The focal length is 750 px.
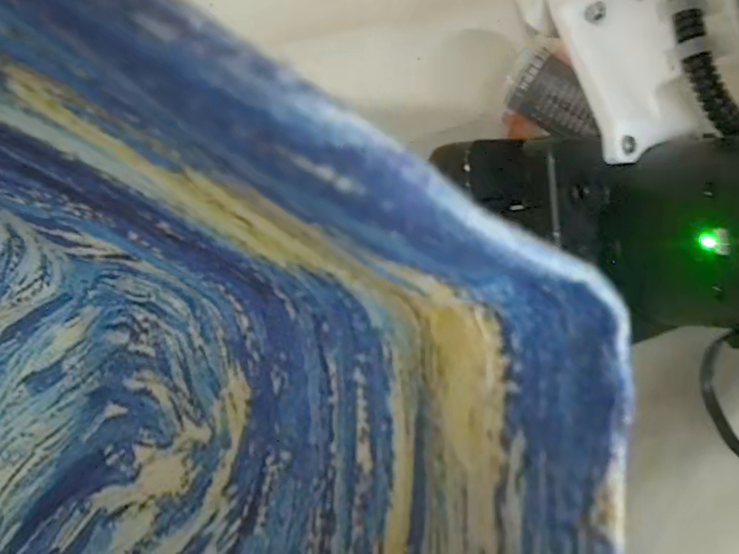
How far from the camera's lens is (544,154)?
0.215 metres

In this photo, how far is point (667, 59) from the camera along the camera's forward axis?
21.9cm

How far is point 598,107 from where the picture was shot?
0.232 meters

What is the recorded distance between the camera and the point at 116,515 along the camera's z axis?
0.277m

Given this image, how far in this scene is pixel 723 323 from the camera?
203 millimetres
